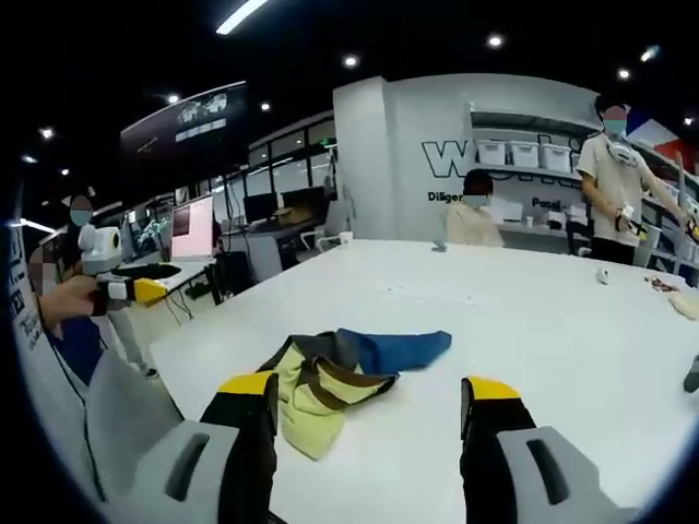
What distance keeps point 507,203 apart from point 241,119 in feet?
8.08

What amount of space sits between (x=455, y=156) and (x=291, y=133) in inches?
119.04

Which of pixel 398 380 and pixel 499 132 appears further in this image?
pixel 499 132

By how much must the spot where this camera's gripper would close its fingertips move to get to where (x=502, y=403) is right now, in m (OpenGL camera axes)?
(0.046, 0.003, 0.060)

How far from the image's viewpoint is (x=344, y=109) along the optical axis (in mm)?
2510

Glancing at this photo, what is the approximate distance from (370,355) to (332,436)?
160 mm

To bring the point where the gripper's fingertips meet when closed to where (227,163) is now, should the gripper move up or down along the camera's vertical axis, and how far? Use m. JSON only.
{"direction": "up", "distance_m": 0.434}

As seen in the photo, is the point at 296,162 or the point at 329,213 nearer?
the point at 329,213

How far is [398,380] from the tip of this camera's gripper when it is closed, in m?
0.26

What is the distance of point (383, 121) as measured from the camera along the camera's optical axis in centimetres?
237.0

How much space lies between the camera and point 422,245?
45.50 inches

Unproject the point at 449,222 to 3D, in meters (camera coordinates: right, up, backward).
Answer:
(0.622, 0.343, -1.493)

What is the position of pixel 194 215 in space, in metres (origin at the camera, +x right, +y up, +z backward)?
(-0.636, 0.216, -0.703)

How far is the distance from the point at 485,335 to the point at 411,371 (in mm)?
187

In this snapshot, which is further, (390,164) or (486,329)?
(390,164)

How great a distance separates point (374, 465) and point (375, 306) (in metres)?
0.42

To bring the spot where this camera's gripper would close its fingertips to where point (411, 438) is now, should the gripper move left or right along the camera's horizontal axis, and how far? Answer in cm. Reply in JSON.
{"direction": "right", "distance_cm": 5.5}

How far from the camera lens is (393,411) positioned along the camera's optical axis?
0.28m

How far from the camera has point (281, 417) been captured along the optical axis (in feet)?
0.91

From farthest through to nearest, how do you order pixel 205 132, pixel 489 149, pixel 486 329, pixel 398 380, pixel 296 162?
pixel 296 162 > pixel 489 149 > pixel 205 132 > pixel 486 329 > pixel 398 380

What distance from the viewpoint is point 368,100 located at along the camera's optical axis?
2.34 metres

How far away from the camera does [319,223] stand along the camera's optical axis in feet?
8.69

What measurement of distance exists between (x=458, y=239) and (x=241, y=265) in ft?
7.54

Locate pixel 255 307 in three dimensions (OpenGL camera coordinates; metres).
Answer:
(-0.320, -0.109, -0.646)

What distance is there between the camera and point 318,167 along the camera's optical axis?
368.8 centimetres

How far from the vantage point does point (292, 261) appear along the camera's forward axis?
2457 mm

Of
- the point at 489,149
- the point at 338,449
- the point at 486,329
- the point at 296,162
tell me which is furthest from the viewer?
the point at 296,162
